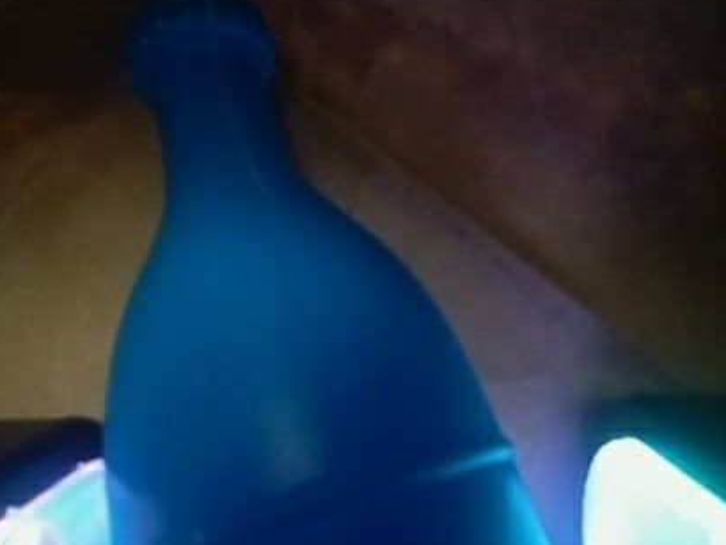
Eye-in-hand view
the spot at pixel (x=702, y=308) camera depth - 6.9cm
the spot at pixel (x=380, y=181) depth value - 7.6cm
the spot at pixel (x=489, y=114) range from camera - 7.1cm
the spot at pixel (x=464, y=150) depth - 7.3cm
